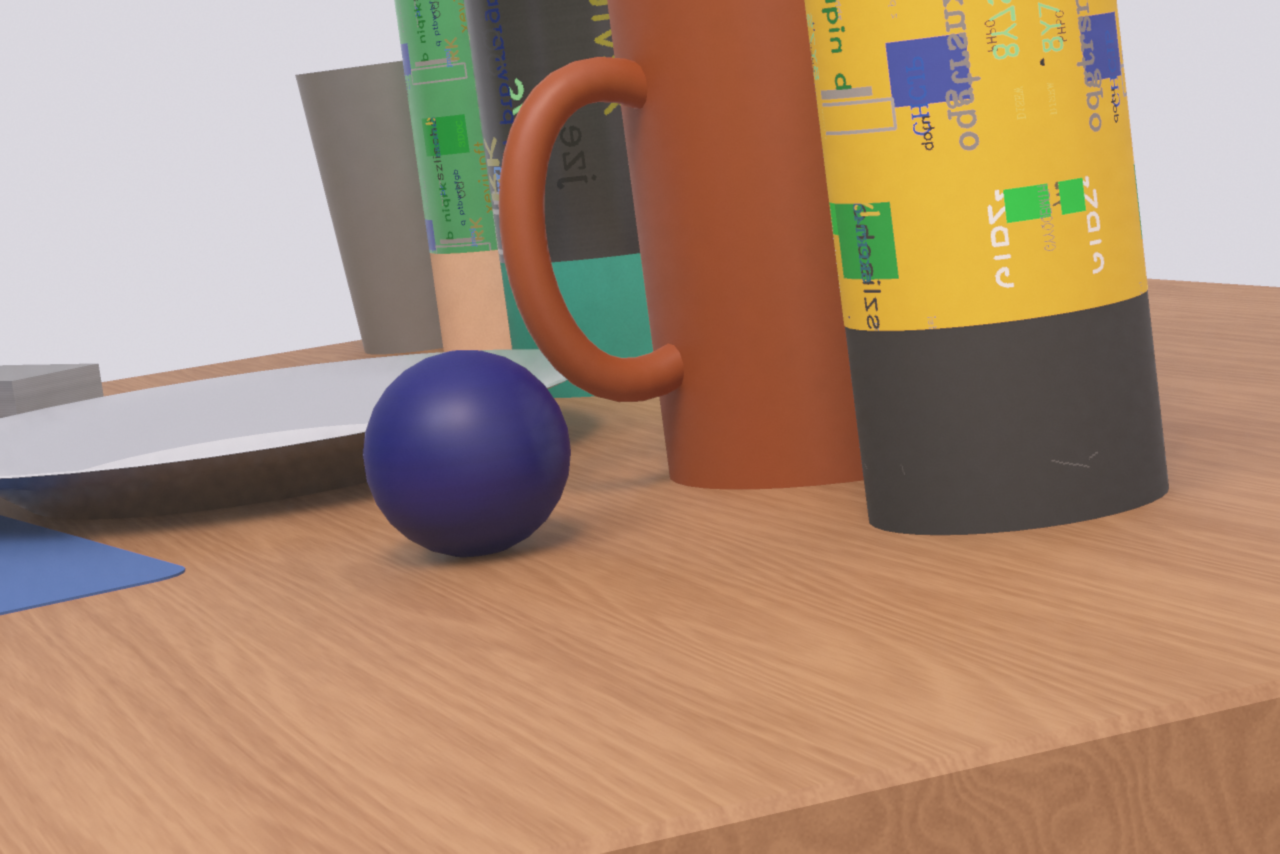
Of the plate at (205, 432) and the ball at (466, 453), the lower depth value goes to the ball.
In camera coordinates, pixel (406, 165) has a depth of 104.1 cm.
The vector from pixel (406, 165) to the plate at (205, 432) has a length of 23.2 cm.
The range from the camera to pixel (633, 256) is 84.5 cm.
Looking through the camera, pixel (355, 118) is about 104.0 cm away.
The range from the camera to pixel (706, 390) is 65.2 cm.
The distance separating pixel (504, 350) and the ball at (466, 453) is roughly 25.2 cm.
